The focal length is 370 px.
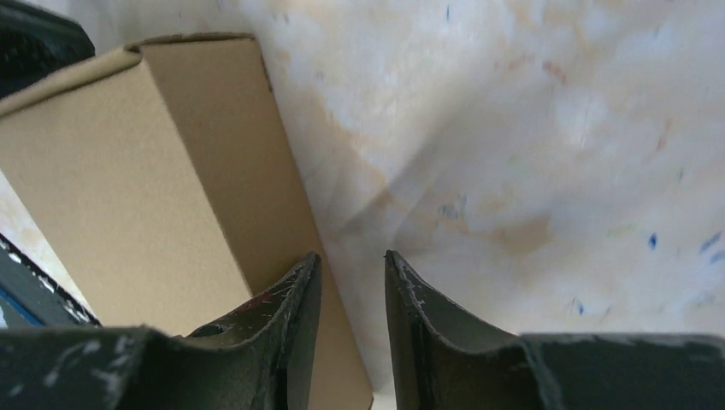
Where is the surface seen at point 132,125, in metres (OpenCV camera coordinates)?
(-0.065, -0.023, 0.104)

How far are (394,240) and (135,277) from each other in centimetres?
10.1

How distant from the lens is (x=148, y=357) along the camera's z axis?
1.29 inches

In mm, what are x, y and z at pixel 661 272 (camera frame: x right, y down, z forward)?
(96, 21, 118)

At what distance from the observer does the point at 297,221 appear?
0.488 feet

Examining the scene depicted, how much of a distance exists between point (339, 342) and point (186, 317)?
0.218 feet

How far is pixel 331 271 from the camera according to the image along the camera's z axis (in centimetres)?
16.9

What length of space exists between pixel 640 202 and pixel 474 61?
6.7 cm

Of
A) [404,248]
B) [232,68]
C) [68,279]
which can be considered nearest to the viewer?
[232,68]

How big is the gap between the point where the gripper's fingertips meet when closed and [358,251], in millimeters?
11

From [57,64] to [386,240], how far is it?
0.478 ft

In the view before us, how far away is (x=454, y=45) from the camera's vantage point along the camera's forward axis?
112 millimetres

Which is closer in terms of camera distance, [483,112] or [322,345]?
[483,112]

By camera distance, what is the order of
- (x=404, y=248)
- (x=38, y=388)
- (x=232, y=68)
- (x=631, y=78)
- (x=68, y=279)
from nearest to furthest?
1. (x=38, y=388)
2. (x=631, y=78)
3. (x=232, y=68)
4. (x=404, y=248)
5. (x=68, y=279)

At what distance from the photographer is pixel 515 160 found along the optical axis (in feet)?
0.393

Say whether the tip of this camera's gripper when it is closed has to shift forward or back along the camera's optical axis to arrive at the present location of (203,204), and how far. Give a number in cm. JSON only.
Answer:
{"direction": "back", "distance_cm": 3.9}

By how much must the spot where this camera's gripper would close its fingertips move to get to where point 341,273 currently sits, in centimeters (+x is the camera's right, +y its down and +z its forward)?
(-0.6, 1.0, 1.9)

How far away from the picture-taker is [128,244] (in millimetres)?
132

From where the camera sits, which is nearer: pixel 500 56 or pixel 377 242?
pixel 500 56

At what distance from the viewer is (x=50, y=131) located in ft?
0.386

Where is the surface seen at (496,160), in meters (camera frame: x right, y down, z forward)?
(0.044, -0.016, 0.122)

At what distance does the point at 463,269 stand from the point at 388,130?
2.41 inches

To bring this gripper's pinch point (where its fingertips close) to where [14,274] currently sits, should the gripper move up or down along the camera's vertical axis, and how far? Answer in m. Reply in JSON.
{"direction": "down", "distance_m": 0.034}

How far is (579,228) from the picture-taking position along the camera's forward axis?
122 mm

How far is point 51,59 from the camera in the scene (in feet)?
0.457

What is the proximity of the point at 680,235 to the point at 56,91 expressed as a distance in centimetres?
19.4

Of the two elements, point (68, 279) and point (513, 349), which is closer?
point (513, 349)
